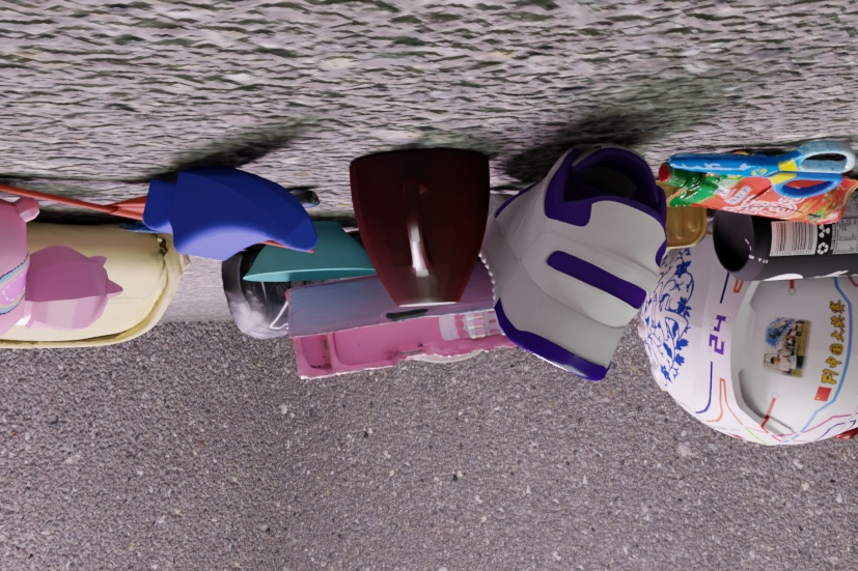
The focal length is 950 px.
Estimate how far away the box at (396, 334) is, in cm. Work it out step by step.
Edge pixels: (288, 334), (494, 302)
True span across the line of sight ≈ 19.5 cm
Span in the image = √((494 - 288)² + (334 - 302)²) = 208 px
Depth = focal length · true span / span in the image = 950 · 19.5 / 208 = 89.1 cm
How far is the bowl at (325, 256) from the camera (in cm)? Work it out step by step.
Edge pixels: (244, 277), (373, 266)
True span across the line of sight ≈ 11.6 cm
Span in the image = √((373 - 244)² + (277 - 266)²) = 129 px
Depth = focal length · true span / span in the image = 950 · 11.6 / 129 = 85.4 cm
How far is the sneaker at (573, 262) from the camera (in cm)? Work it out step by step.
Edge pixels: (590, 145), (590, 380)
True span across the line of sight ≈ 14.6 cm
Span in the image = 380 - 145 = 235 px
Depth = focal length · true span / span in the image = 950 · 14.6 / 235 = 59.0 cm
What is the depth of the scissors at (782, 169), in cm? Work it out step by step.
Edge pixels: (669, 167), (851, 148)
True span across the line of sight ≈ 11.9 cm
Span in the image = √((851 - 669)² + (167 - 148)²) = 183 px
Depth = focal length · true span / span in the image = 950 · 11.9 / 183 = 61.8 cm
